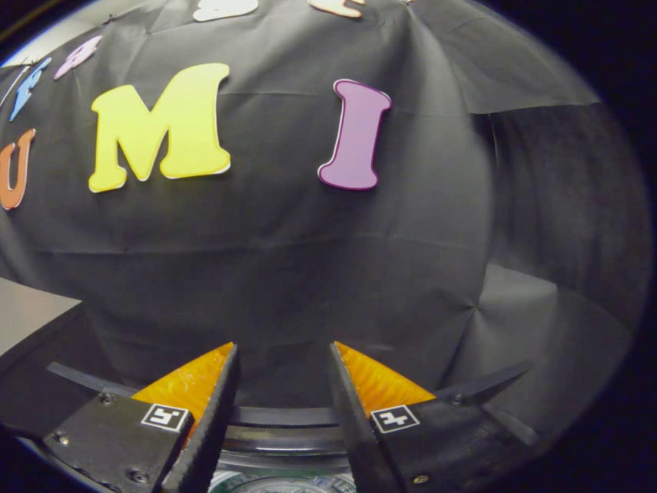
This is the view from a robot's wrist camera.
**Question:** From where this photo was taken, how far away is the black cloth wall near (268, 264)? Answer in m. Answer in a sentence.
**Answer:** I'd estimate 0.560 metres.

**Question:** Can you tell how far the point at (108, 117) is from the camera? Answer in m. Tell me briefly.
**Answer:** About 0.324 metres from the camera.

